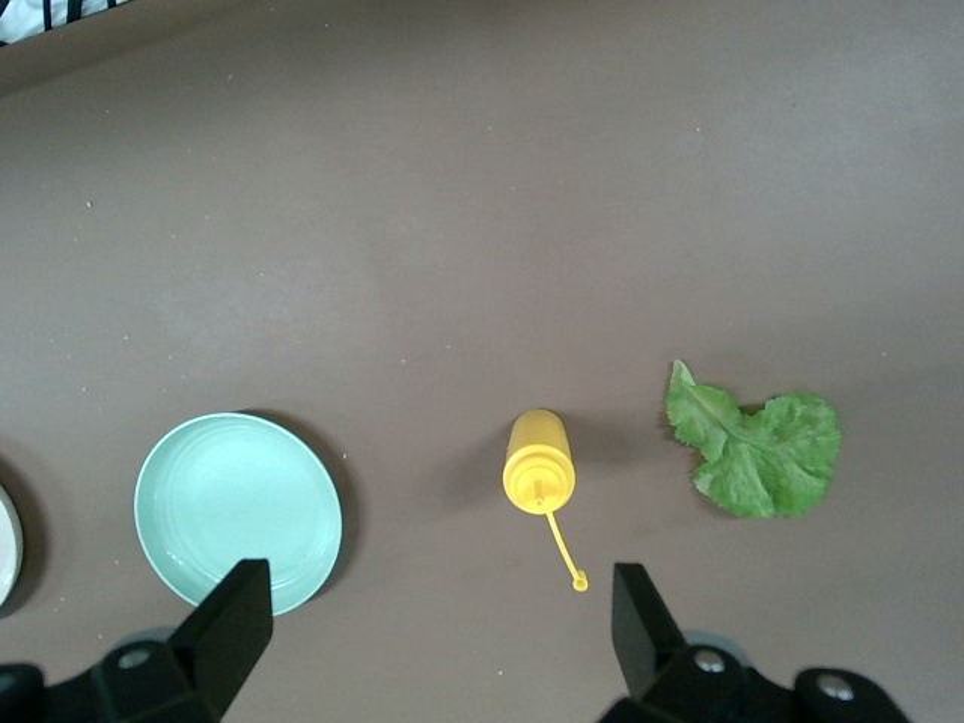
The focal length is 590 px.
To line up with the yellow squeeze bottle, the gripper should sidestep right.
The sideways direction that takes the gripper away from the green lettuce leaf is left.
